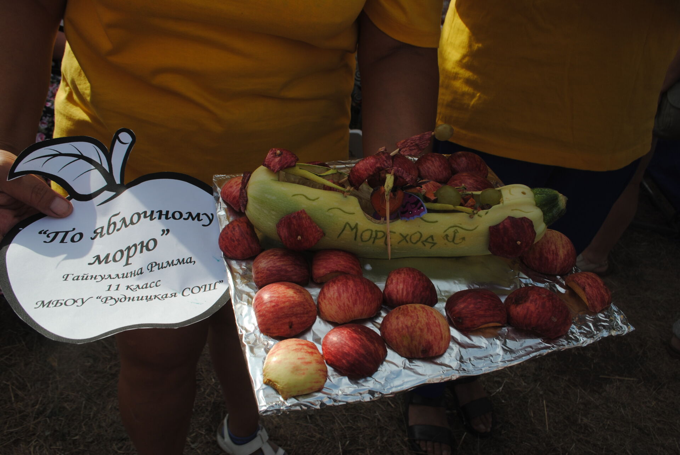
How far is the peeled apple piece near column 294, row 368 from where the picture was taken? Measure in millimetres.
455 millimetres
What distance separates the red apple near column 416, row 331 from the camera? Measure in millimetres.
489 millimetres
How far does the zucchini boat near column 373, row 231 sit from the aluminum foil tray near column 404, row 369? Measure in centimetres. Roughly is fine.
15 centimetres
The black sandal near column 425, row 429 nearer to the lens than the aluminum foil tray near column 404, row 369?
no
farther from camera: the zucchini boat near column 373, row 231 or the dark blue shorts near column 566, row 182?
the dark blue shorts
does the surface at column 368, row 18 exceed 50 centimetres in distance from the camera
yes
